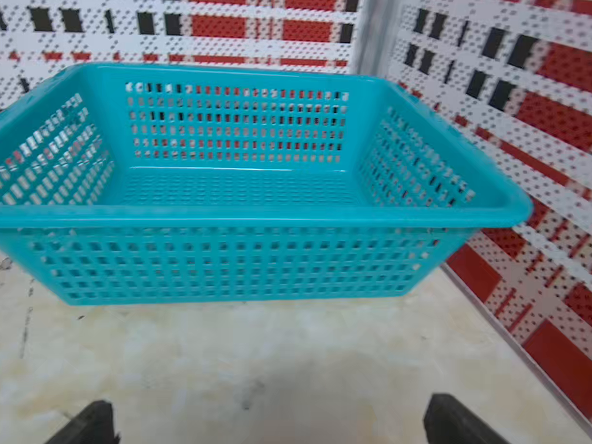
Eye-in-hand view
how far is it point 505,309 to the teal basket @ 203,217 -> about 30.8 cm
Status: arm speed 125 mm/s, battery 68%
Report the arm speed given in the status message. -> 125 mm/s
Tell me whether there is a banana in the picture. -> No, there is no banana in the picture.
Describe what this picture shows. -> An empty teal plastic basket with slotted sides sits on a pale, marked surface, with perforated white panels backed by red and black patterns behind it and to the right, and two dark gripper tips at the bottom edge.
